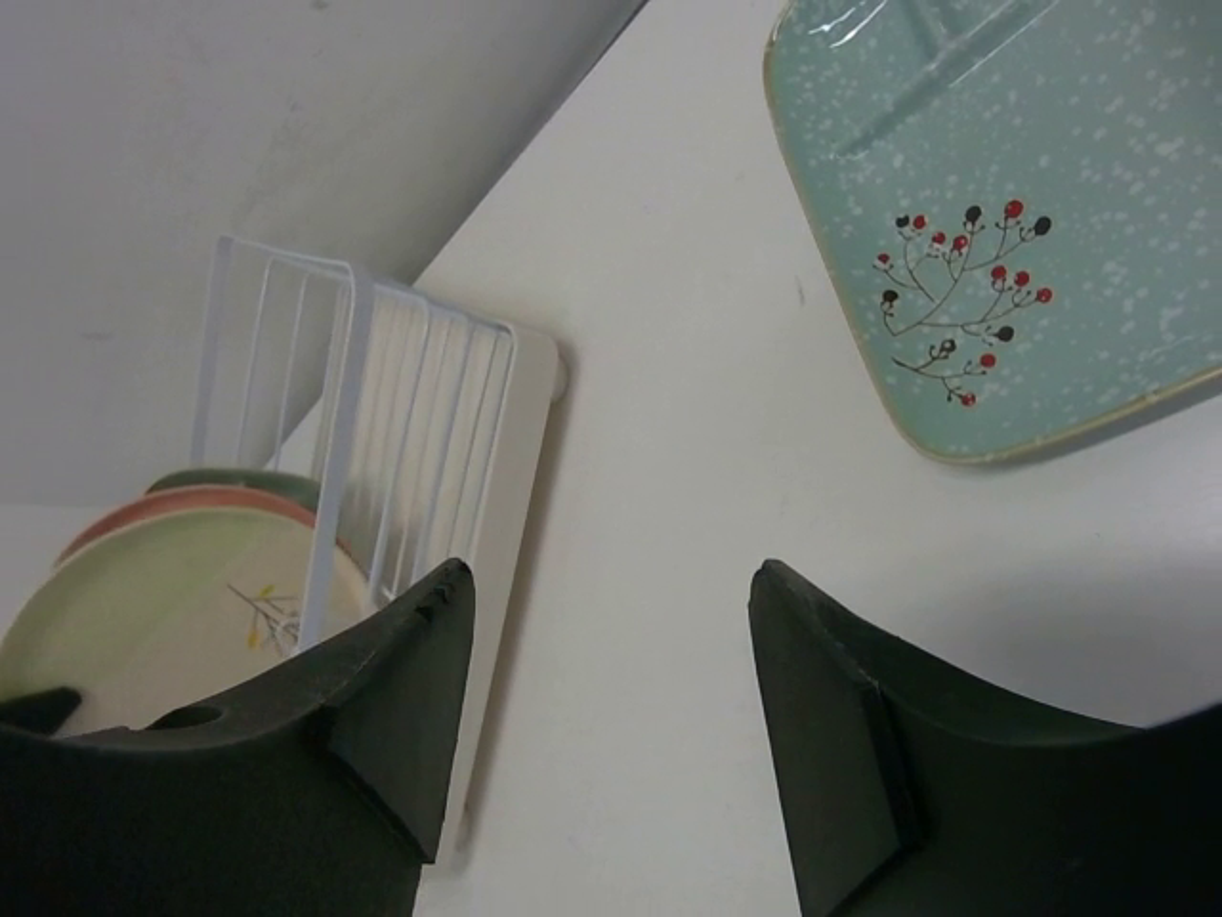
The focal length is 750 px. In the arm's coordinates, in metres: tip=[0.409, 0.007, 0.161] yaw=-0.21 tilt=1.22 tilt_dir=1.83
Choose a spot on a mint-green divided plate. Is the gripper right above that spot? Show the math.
Mint-green divided plate: at (1003, 161)
Going straight down, the gripper lands at: (997, 576)
Gap right in the picture ≈ 0.019 m
Gap up in the picture ≈ 0.141 m
Picture right, in the arm's axes = (cos(yaw), sin(yaw)) = (cos(-0.21), sin(-0.21)) = (0.978, -0.208)
Picture up, in the arm's axes = (-sin(yaw), cos(yaw)) = (0.208, 0.978)
Move = gap right × picture right + gap up × picture up = 0.019 × (0.978, -0.208) + 0.141 × (0.208, 0.978) = (0.048, 0.134) m
Target = tip + move = (0.409, 0.007) + (0.048, 0.134) = (0.457, 0.141) m
Length of the move = √(0.048² + 0.134²) = 0.142 m
Lined up (within 0.02 m)? 0.142 ≥ 0.02, so no
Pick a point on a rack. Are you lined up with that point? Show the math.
Rack: at (354, 405)
Going straight down, the gripper lands at: (997, 576)
Gap right in the picture ≈ -0.228 m
Gap up in the picture ≈ 0.081 m
Picture right, in the arm's axes = (cos(yaw), sin(yaw)) = (cos(-0.21), sin(-0.21)) = (0.978, -0.208)
Picture up, in the arm's axes = (-sin(yaw), cos(yaw)) = (0.208, 0.978)
Move = gap right × picture right + gap up × picture up = -0.228 × (0.978, -0.208) + 0.081 × (0.208, 0.978) = (-0.206, 0.127) m
Target = tip + move = (0.409, 0.007) + (-0.206, 0.127) = (0.203, 0.134) m
Length of the move = √((-0.206)² + 0.127²) = 0.242 m
Lined up (within 0.02 m)? 0.242 ≥ 0.02, so no
